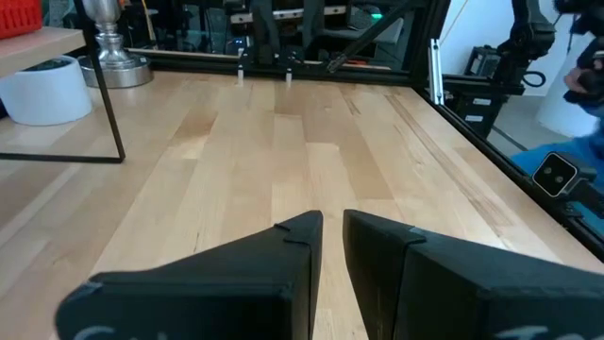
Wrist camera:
The distance from the camera to pixel column 229, row 147 is 427 mm.
The distance from the camera to pixel column 111, row 159 is 371 mm.
The distance from the camera to pixel column 34, row 38 is 252 mm.
